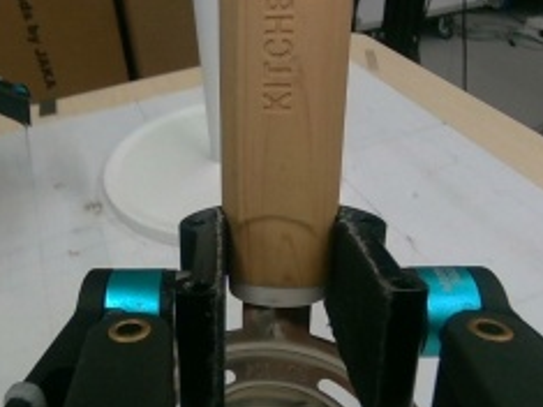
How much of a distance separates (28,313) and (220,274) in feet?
0.96

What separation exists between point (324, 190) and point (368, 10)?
215.0cm

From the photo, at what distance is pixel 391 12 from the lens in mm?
1408

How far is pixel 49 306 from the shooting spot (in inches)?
12.80

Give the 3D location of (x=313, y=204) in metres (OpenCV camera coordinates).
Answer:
(0.008, 0.000, 0.101)

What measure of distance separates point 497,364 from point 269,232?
0.05 metres

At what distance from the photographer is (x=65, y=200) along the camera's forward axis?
1.382ft

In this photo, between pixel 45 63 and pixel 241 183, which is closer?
pixel 241 183

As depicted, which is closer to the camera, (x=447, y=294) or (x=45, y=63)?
(x=447, y=294)

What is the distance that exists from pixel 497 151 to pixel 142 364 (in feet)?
1.61

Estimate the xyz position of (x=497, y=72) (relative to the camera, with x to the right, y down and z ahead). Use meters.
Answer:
(0.894, -0.517, 2.113)

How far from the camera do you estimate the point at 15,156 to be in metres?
0.48

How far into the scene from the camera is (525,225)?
0.38 meters

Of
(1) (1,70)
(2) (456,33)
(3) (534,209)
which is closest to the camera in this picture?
(3) (534,209)

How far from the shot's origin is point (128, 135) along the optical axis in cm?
50.6

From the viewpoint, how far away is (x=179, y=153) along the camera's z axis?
45.3 cm

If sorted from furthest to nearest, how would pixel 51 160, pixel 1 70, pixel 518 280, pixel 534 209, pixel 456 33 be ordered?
pixel 456 33, pixel 1 70, pixel 51 160, pixel 534 209, pixel 518 280

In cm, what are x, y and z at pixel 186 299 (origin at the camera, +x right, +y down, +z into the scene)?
(-1.3, 1.4, 7.4)

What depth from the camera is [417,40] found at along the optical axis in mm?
1448

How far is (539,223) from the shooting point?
0.38 metres

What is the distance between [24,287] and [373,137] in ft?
1.07

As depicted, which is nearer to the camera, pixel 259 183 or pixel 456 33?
pixel 259 183

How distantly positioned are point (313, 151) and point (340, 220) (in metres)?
0.02
